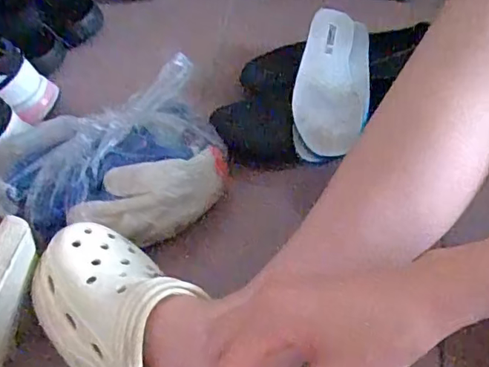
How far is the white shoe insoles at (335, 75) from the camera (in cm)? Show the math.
Edges: (324, 7), (324, 161)
Real span ≈ 18.1 cm
Apparent span = 161 − 7 = 154 px
Focal length ≈ 520 px
Depth = focal length × real span ÷ apparent span = 520 × 18.1 ÷ 154 = 61.1 cm
